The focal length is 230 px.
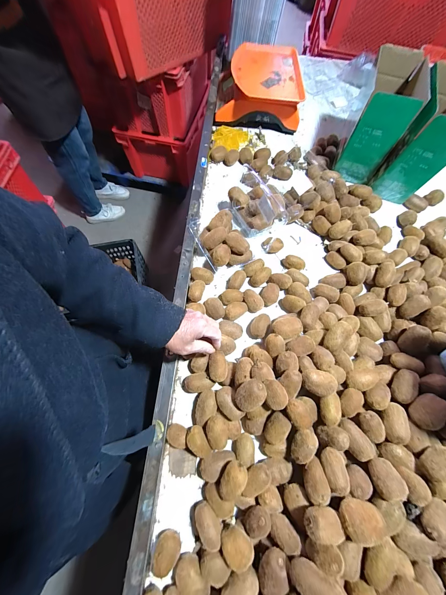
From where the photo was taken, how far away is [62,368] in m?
0.21

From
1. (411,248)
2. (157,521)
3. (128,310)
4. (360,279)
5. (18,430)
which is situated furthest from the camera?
(411,248)

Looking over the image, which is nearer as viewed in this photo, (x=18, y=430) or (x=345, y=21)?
(x=18, y=430)

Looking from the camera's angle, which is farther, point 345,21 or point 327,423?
point 345,21

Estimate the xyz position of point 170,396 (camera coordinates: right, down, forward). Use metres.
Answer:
(-0.107, 0.200, 0.467)

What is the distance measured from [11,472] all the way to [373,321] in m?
0.63

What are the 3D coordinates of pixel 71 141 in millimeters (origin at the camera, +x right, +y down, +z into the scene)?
(-716, -735, 1087)

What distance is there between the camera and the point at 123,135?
50.15 inches

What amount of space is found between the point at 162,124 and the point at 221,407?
1.44 meters

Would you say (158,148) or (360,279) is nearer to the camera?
(360,279)

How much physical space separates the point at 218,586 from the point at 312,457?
249mm

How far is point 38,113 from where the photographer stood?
0.91 m

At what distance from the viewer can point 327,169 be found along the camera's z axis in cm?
73.2

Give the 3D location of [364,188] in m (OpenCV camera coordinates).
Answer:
(0.411, -0.316, 0.667)

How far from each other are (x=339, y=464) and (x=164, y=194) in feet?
5.61

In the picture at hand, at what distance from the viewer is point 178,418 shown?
47.7 centimetres

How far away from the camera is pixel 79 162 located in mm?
1186

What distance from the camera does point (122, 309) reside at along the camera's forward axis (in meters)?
0.37

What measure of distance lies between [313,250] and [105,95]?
1623 millimetres

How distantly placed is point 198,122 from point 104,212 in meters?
0.81

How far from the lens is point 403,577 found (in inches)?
13.22

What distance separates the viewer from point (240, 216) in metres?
0.62

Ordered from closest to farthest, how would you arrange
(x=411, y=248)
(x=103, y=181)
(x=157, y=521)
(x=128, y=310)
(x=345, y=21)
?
(x=128, y=310) → (x=157, y=521) → (x=411, y=248) → (x=345, y=21) → (x=103, y=181)
